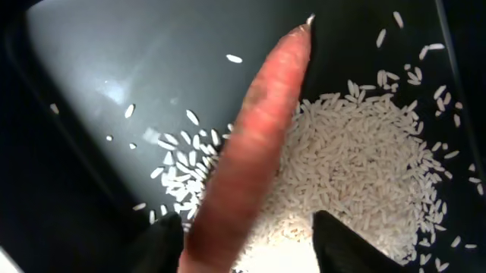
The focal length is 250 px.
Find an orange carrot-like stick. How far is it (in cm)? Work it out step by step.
Position in the image: (250, 144)
Endpoints: (226, 142), (279, 163)
Size in the image = √((279 - 226)² + (163 - 142)²) = 57 px
True size ≈ 2.0 cm
Depth = focal length × true size / size in the image = 250 × 2.0 / 57 = 8.8 cm
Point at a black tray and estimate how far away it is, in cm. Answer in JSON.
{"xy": [114, 76], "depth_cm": 9.9}
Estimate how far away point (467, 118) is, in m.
0.12
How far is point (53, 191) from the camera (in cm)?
9.2
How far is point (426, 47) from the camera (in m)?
0.11
